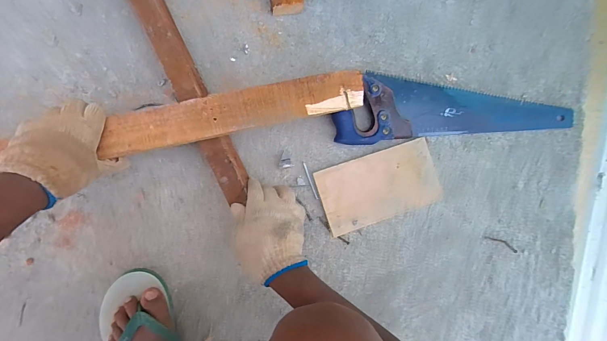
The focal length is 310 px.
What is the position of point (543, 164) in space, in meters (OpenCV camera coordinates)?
(0.488, -0.013, 0.627)

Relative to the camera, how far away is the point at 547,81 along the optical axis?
0.606 metres

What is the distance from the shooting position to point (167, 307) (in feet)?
1.731

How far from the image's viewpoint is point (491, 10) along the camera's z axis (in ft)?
1.999

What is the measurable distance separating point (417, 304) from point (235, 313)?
1.130ft

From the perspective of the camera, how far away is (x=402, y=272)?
591mm

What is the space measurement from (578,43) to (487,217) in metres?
0.391

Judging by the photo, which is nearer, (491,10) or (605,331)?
(491,10)

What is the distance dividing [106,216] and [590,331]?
2.554 m

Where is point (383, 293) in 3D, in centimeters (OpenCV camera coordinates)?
(15.2, 23.4, 58.7)

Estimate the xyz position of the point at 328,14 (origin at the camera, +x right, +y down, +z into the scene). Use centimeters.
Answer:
(4.6, -28.9, 57.2)

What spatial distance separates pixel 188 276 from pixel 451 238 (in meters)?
0.497

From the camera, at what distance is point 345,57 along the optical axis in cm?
58.3

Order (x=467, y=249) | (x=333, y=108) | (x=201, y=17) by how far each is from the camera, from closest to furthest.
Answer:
(x=333, y=108) < (x=201, y=17) < (x=467, y=249)

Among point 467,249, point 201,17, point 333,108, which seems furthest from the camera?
point 467,249

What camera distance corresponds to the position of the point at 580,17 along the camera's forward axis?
619mm

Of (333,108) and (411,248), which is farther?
(411,248)

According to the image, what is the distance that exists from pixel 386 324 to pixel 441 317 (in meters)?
0.113

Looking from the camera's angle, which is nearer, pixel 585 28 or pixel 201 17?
pixel 201 17

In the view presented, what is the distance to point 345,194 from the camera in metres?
0.574

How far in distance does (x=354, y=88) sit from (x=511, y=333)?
583 millimetres

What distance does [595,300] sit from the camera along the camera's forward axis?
76.42 inches

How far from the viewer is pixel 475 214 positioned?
2.015 ft
